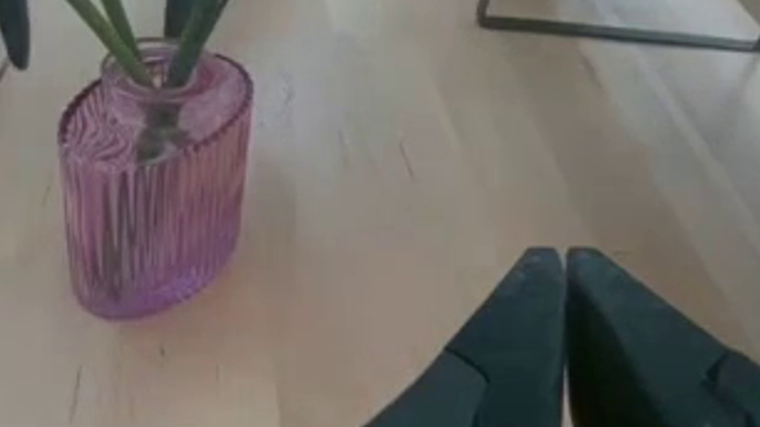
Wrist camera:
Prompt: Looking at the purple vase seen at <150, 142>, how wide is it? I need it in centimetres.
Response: Approx. 5.3 centimetres

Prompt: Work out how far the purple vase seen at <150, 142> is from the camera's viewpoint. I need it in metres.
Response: Approx. 0.240 metres

